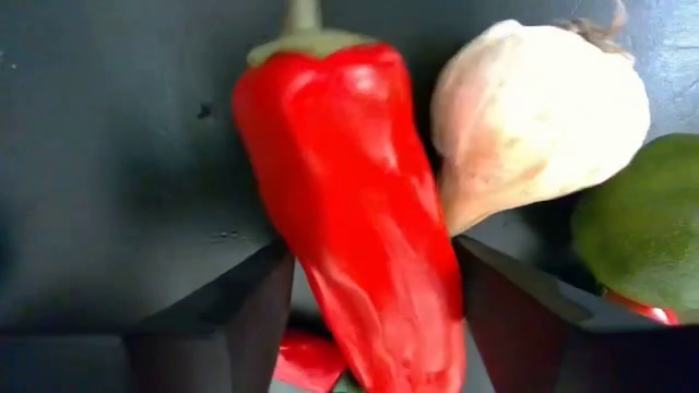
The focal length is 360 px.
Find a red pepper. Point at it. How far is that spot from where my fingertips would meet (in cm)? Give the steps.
Where the fingertips would meet: at (382, 254), depth ≈ 10.9 cm
Red pepper: at (323, 99), depth ≈ 6.9 cm
Forward = object depth − fingertip depth = 6.9 − 10.9 = -4.0 cm
Right of the fingertips ≈ -1.5 cm
Down from the fingertips ≈ -3.7 cm
Straight-line distance = √(forward² + right² + down²) = √((-4.0)² + (-1.5)² + (-3.7)²) = 5.7 cm
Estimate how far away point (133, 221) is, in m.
0.099
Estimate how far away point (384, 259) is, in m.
0.081
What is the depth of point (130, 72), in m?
0.088
